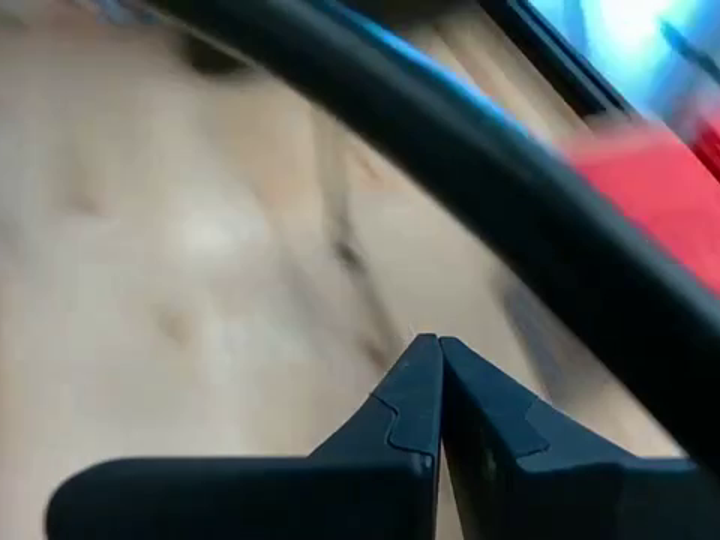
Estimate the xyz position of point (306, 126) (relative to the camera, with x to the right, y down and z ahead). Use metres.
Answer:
(-0.035, -0.095, 0.325)

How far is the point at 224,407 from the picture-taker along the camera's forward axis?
0.229 m

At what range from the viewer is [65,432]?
22.4 centimetres

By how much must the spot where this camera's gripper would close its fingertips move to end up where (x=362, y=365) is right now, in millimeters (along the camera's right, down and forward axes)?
(-17, 27, 132)

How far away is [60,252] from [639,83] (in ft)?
1.273

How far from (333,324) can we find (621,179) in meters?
0.155

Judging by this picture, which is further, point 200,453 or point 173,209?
point 173,209

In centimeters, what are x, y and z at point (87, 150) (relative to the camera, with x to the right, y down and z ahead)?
(-16.9, -7.4, 31.3)

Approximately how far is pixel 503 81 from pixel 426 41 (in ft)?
0.230

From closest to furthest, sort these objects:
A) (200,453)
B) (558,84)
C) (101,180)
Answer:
(200,453)
(101,180)
(558,84)

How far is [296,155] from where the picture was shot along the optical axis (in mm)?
312

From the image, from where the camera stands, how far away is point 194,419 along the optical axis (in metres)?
0.227

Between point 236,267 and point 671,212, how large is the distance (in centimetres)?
20.8

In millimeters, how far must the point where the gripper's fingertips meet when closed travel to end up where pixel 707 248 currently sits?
80

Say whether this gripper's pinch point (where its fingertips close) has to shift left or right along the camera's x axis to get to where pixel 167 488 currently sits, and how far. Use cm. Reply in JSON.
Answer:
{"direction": "left", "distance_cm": 3.2}

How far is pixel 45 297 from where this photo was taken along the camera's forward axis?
26.0 cm

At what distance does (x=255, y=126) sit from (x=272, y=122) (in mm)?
11

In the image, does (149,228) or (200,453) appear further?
(149,228)

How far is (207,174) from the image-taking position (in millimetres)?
304

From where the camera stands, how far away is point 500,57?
1.201 ft

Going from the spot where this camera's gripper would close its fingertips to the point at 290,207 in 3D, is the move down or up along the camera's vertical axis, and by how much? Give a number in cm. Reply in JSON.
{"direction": "up", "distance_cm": 5.6}

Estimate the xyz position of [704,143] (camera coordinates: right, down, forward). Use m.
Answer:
(0.109, -0.040, 0.146)

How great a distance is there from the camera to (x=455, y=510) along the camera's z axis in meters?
0.205

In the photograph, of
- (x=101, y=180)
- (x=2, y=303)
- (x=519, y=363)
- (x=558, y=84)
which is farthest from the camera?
(x=558, y=84)

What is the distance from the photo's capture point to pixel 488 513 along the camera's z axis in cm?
6.6

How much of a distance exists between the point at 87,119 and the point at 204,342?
0.612 feet

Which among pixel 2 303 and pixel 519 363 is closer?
pixel 519 363
